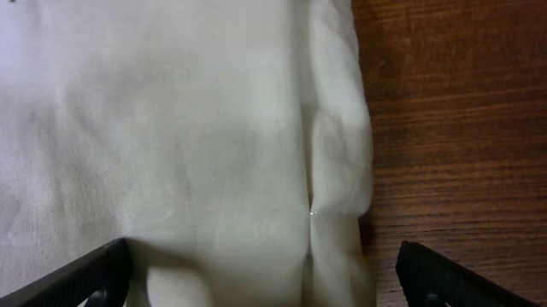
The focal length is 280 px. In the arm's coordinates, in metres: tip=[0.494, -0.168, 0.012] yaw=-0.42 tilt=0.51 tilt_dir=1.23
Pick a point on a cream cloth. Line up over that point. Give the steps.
Cream cloth: at (186, 146)
Going straight down, the gripper lands at: (270, 253)
Offset right in the picture: about -0.032 m
Offset up in the picture: about 0.037 m
Picture right, in the arm's axes = (cos(yaw), sin(yaw)) = (cos(-0.42), sin(-0.42)) = (0.913, -0.408)
Picture up, in the arm's axes = (-sin(yaw), cos(yaw)) = (0.408, 0.913)
Move = offset right * picture right + offset up * picture up = -0.032 * (0.913, -0.408) + 0.037 * (0.408, 0.913) = (-0.014, 0.047) m
Target = tip + move = (0.494, -0.168) + (-0.014, 0.047) = (0.480, -0.121) m
Length of the move = sqrt((-0.014)^2 + 0.047^2) = 0.049 m
Lined up before moving (within 0.02 m)? 0.049 >= 0.02, so no
